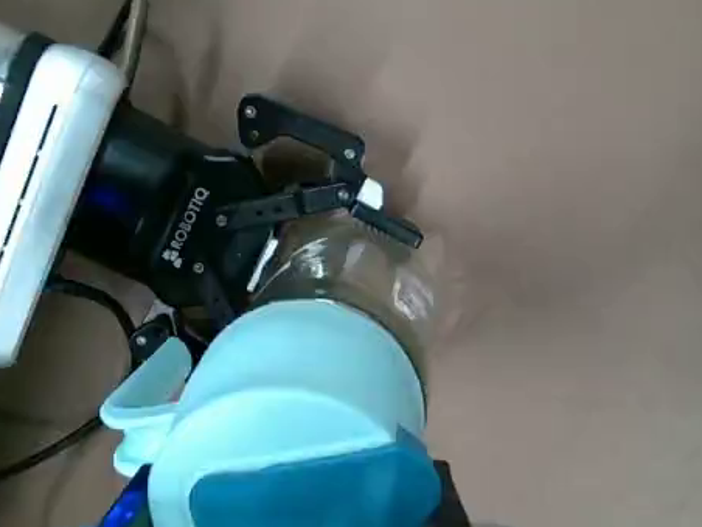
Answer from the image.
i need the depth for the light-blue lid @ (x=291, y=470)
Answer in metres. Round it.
0.12 meters
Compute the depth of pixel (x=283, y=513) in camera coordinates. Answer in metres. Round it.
0.12 meters
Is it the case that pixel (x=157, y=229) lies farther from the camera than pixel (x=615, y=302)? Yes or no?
no
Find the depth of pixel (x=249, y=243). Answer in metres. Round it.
0.29 meters
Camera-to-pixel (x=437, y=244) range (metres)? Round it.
0.31 meters
